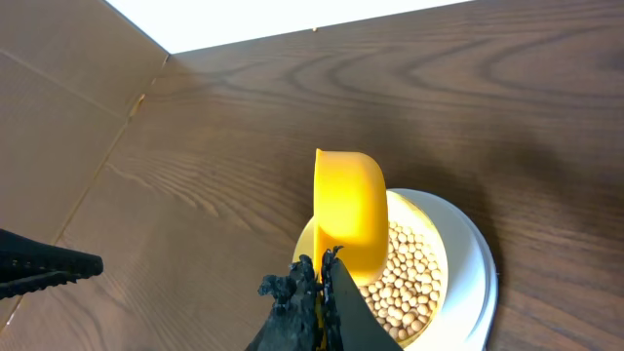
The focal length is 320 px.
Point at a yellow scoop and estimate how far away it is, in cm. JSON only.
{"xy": [349, 185], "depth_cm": 12.4}
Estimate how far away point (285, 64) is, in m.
0.538
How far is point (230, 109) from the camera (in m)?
0.570
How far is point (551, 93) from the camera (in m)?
0.286
